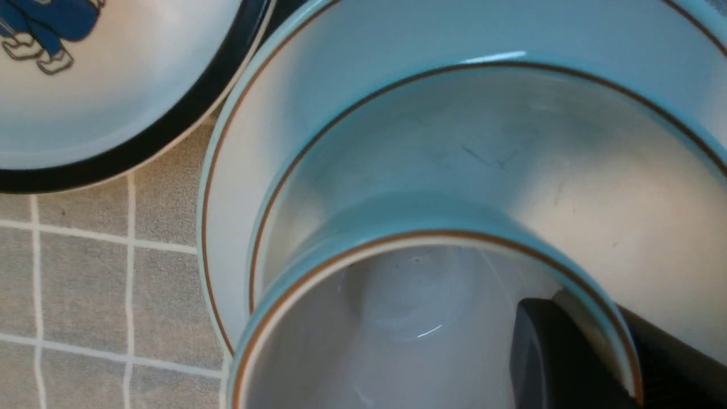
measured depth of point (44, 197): 19.2 cm
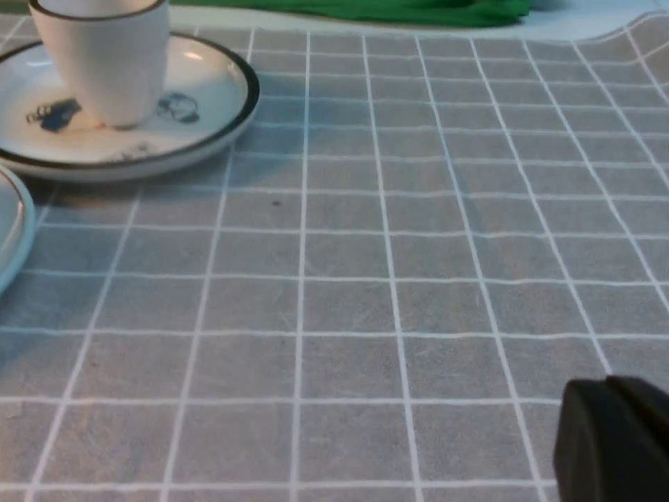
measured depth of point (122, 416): 27.0 cm
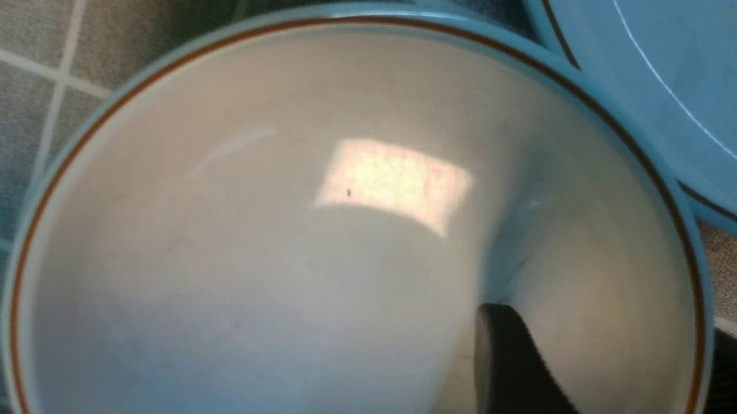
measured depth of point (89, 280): 11.9 cm
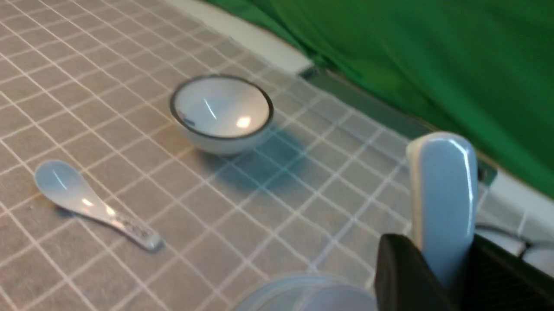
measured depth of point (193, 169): 43.5 cm
